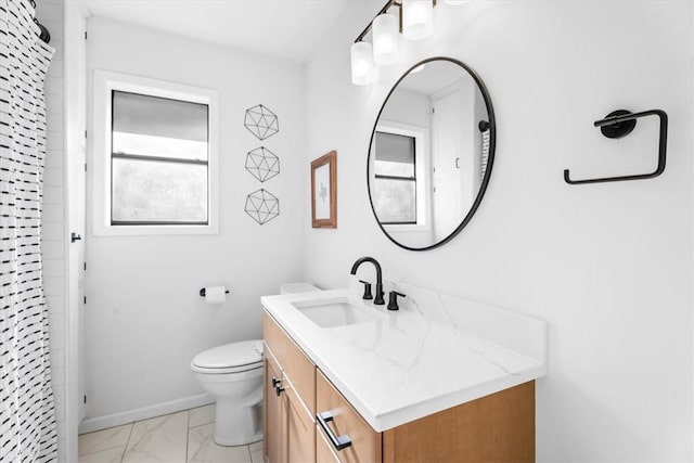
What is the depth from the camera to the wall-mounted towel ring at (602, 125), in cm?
74.7
